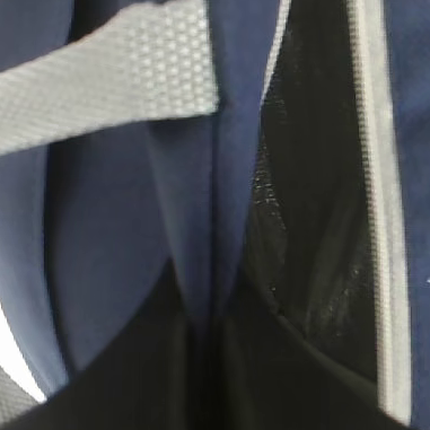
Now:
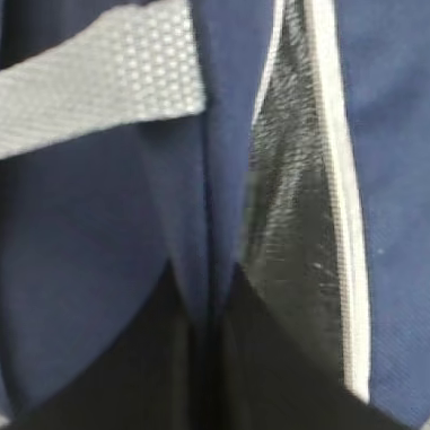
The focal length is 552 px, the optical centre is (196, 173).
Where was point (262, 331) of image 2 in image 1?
on the gripper
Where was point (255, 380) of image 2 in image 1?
on the gripper
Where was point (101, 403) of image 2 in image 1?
on the gripper
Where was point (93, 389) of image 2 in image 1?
on the gripper
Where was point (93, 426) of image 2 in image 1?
on the gripper
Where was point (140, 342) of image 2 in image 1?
on the gripper
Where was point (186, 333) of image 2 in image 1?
on the gripper
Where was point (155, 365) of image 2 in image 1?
on the gripper
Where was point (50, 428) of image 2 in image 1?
on the gripper
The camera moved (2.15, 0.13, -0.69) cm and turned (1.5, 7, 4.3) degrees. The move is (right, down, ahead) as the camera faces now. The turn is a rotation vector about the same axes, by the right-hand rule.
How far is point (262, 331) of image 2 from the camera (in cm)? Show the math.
Same point in image 1: it moves with the camera, so can't triangulate
Depth by eye: about 9.2 cm
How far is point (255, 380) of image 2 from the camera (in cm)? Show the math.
Same point in image 1: it moves with the camera, so can't triangulate
Depth by eye: about 7.7 cm
